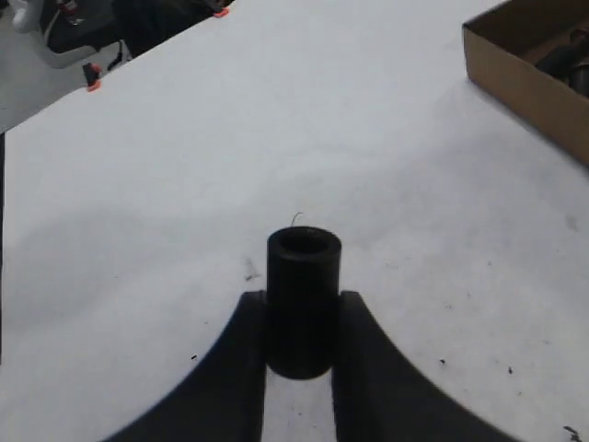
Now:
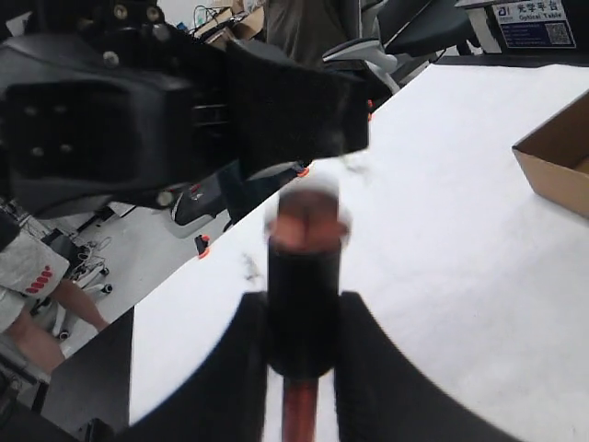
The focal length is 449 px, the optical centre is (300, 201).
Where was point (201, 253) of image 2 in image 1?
[90, 85]
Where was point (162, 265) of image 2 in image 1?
[31, 96]
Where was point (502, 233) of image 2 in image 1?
[429, 114]
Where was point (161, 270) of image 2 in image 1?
[30, 101]
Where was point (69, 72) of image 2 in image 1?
out of view
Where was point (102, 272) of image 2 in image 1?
out of view
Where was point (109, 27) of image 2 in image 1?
out of view
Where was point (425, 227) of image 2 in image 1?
[353, 97]
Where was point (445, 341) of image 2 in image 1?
[359, 210]
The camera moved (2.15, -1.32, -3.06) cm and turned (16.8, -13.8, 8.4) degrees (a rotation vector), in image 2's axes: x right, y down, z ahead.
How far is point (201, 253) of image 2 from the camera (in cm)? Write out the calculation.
In image 1: (90, 85)
Lens distortion: small
With the camera's turn undone = (90, 85) rotated by (-16.8, 13.8, -8.4) degrees = (210, 244)
Parallax in x = 210 - 201 = 9 px, too small to triangulate
Depth by eye ≈ 69.8 cm
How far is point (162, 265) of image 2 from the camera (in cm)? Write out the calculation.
In image 1: (31, 96)
Lens distortion: small
With the camera's turn undone = (31, 96) rotated by (-16.8, 13.8, -8.4) degrees = (162, 262)
Parallax in y = 262 - 265 = -3 px, too small to triangulate
Depth by eye ≈ 269.0 cm
